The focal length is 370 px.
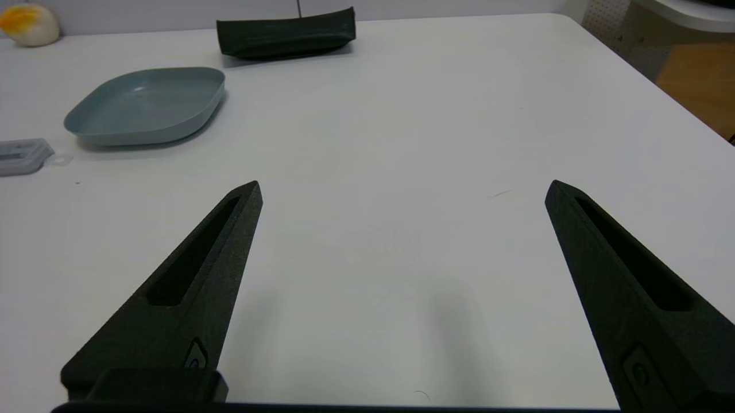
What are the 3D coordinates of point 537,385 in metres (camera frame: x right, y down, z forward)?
(0.078, 0.083, 0.173)

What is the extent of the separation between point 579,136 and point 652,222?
0.104 meters

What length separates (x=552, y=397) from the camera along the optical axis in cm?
16.9

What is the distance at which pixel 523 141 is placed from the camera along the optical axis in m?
0.317

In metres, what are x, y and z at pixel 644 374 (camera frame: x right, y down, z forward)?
(0.053, 0.032, 0.071)

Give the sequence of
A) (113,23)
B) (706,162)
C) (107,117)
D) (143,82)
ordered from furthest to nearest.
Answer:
(113,23)
(143,82)
(107,117)
(706,162)

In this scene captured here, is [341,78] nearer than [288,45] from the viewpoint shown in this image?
Yes

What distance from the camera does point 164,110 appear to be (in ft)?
1.258

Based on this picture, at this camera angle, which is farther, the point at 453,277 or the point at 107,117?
the point at 107,117

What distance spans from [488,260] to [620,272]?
0.495 ft

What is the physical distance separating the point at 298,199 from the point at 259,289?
8.0 cm

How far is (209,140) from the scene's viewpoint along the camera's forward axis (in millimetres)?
342

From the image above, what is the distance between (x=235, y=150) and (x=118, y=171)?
0.321 ft

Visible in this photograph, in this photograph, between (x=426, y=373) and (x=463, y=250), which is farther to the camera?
(x=463, y=250)

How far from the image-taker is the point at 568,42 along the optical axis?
1.549 ft

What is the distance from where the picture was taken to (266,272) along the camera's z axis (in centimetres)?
22.8

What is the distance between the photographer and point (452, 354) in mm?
186

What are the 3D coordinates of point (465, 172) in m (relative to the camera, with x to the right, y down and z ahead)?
(0.074, -0.029, 0.291)

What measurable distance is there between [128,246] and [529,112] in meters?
0.350

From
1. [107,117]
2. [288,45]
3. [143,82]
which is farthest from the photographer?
[288,45]

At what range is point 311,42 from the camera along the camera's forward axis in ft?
1.502

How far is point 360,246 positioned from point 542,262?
0.366ft

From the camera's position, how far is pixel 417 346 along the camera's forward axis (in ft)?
0.624
